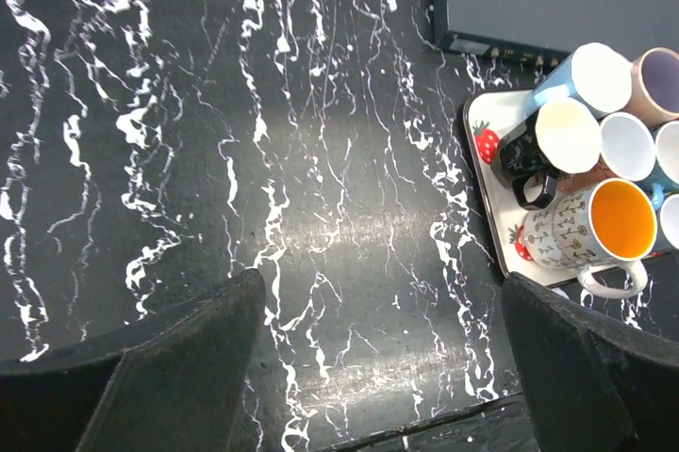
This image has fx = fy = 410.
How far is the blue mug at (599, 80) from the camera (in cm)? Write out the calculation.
Physical size ≈ 9.4 cm
Edges: (545, 79), (631, 81)
Apparent size = √((631 - 545)² + (81 - 79)²) = 86 px
Depth = focal length × physical size / apparent size = 410 × 9.4 / 86 = 44.8 cm
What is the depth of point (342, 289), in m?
0.445
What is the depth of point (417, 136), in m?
0.503
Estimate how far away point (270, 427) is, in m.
0.401
